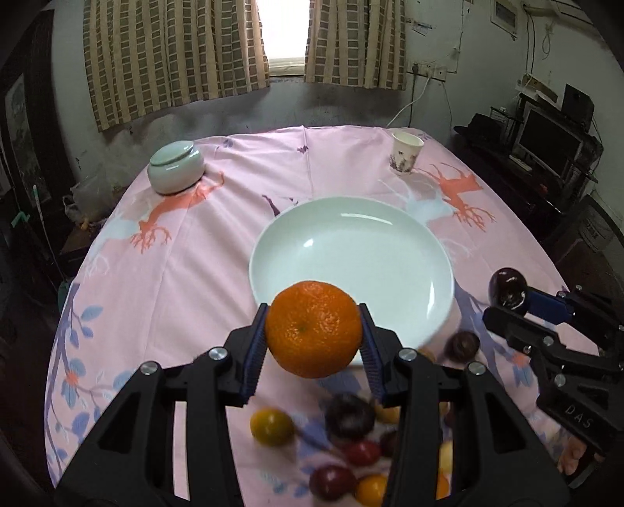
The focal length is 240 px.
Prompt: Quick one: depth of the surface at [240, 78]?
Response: 0.778 m.

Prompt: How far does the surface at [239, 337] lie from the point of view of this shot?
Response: 0.090 m.

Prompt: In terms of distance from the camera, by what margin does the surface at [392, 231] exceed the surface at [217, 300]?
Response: 0.066 m.

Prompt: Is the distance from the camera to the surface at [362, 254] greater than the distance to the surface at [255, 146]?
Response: Nope.

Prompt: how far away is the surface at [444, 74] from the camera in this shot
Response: 0.899 m.

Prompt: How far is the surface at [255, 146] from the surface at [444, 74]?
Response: 1.153 m.

